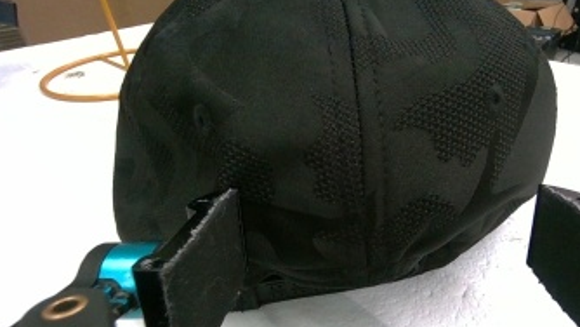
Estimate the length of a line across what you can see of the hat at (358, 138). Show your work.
True size ≈ 14.9 cm
Edges: (117, 138), (553, 138)
Size in the image = 553 - 117 = 436 px
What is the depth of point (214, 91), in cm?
10.1
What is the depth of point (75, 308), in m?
0.057
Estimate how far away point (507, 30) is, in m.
0.117
